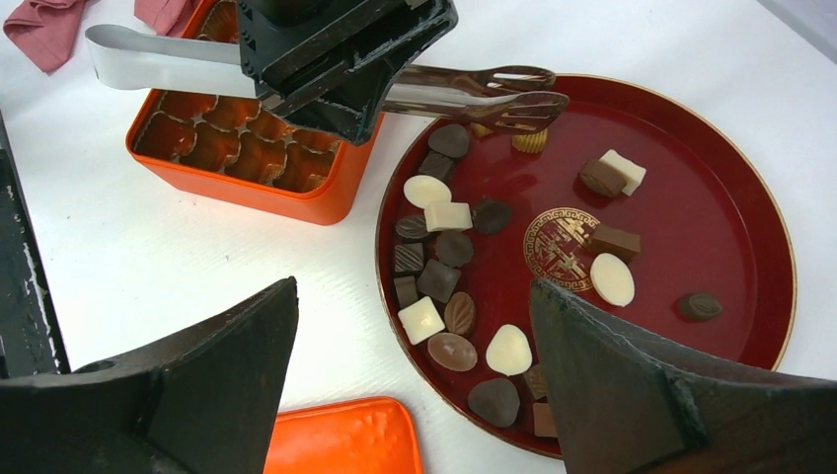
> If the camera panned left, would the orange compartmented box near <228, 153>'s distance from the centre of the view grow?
no
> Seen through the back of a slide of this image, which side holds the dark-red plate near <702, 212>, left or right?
left
